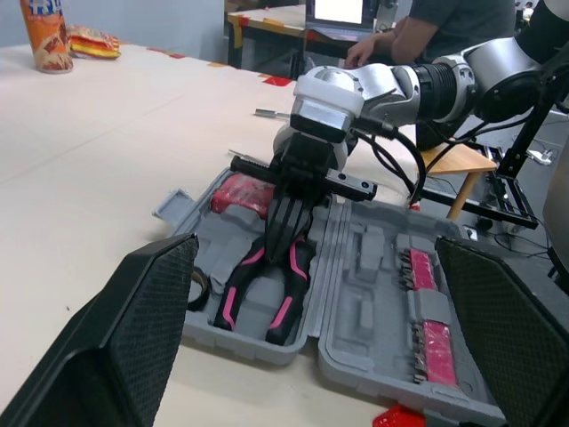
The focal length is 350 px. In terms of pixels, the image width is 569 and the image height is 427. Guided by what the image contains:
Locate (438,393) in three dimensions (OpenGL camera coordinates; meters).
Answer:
(0.083, -0.098, -0.191)

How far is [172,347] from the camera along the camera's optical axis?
81mm

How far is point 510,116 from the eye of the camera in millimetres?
355

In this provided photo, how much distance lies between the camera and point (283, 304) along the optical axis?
227mm

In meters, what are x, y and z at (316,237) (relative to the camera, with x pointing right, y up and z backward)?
(0.023, -0.018, -0.294)

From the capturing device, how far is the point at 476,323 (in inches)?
3.19

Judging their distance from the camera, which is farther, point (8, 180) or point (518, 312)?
point (8, 180)

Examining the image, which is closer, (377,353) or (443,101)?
(377,353)

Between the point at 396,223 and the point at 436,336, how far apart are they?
0.129 metres

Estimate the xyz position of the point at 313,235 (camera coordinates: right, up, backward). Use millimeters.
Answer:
(21, -16, -296)

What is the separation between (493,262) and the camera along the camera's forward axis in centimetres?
7.6

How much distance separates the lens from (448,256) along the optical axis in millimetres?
96

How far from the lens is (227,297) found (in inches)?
8.89

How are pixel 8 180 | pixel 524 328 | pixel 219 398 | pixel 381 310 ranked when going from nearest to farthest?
pixel 524 328
pixel 219 398
pixel 381 310
pixel 8 180

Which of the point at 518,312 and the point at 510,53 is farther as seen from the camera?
the point at 510,53

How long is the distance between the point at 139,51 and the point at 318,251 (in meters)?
0.686

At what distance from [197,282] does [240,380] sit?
0.072 m

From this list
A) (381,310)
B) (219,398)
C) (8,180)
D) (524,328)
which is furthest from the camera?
(8,180)

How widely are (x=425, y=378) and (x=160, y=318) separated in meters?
0.185

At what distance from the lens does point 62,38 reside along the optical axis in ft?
1.779

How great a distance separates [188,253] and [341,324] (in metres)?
0.160

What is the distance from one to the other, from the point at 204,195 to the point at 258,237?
0.227 ft

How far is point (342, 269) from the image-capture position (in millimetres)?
266
